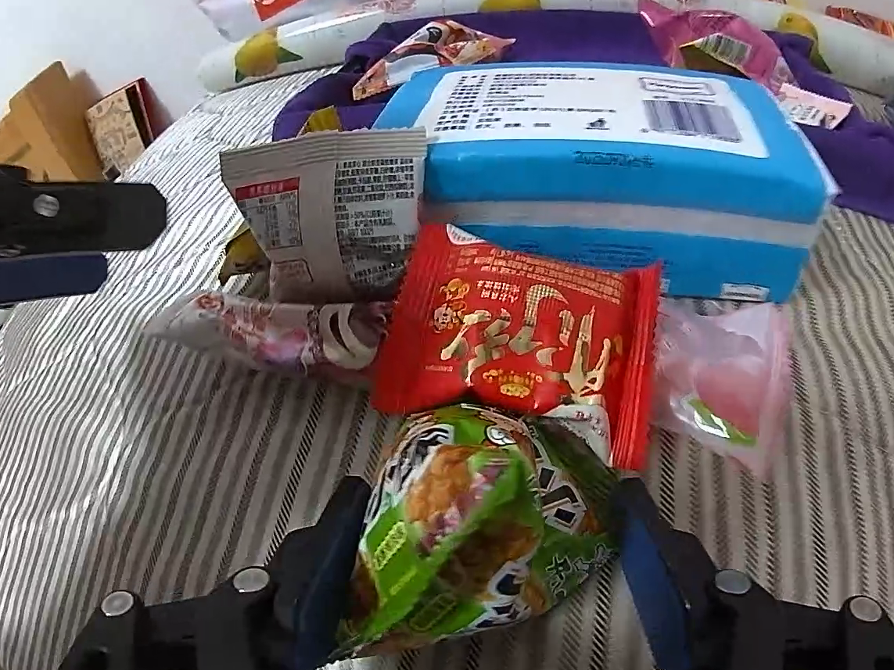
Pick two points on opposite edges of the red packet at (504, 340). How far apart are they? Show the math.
True span ~ 6.7 cm
Edges: (392, 319), (652, 369)
Apparent span = sqrt((652 - 392)**2 + (369 - 319)**2) = 265 px
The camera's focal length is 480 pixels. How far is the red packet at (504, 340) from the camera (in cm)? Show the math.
Depth = focal length * true span / apparent span = 480 * 6.7 / 265 = 12.1 cm
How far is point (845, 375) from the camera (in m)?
0.136
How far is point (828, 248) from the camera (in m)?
0.176
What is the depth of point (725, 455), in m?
0.127
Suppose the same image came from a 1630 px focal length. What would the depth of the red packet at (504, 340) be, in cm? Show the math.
Depth = focal length * true span / apparent span = 1630 * 6.7 / 265 = 41.2 cm
